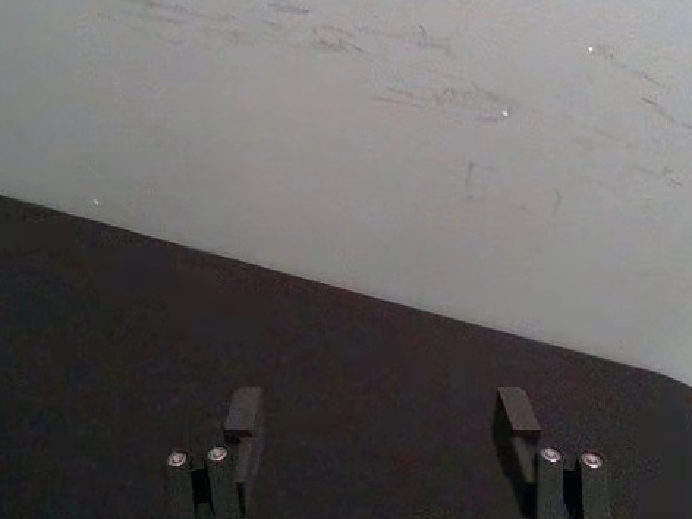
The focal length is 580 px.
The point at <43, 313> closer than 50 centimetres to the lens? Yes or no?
Yes
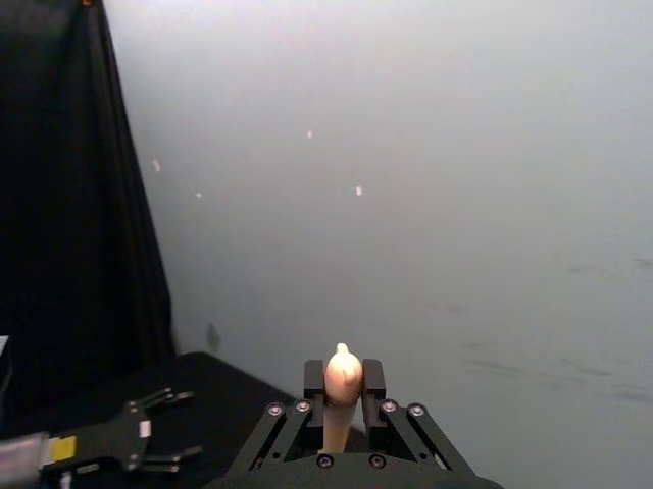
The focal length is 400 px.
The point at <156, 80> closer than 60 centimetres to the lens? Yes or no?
No
